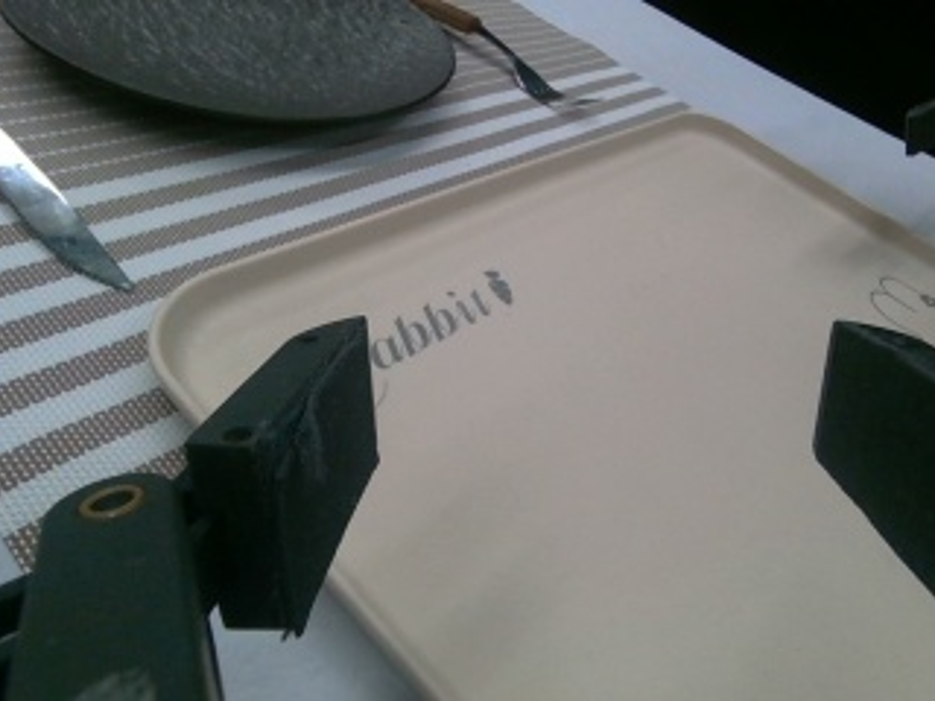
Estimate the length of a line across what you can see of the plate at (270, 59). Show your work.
True size ≈ 17.8 cm
Opposite edges: (62, 61), (454, 61)
Size in the image = 454 - 62 = 392 px
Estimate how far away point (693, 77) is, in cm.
50.5
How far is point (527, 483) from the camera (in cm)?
19.5
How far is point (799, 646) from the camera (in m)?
0.180
